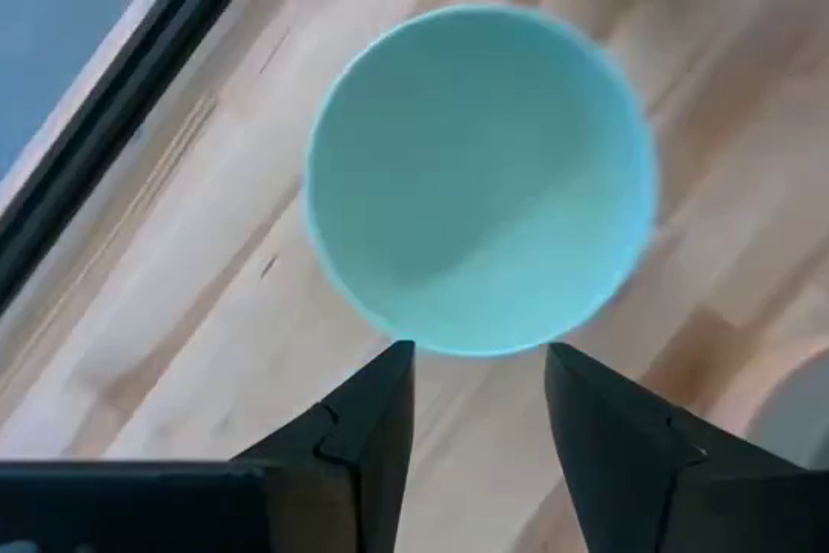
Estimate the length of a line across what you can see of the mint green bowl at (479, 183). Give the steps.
Actual size ≈ 15.0 cm
Opposite edges: (306, 181), (656, 181)
Apparent size = 656 - 306 = 350 px
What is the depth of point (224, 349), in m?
0.291
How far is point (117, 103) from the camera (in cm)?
26.8
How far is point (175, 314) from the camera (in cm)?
29.0
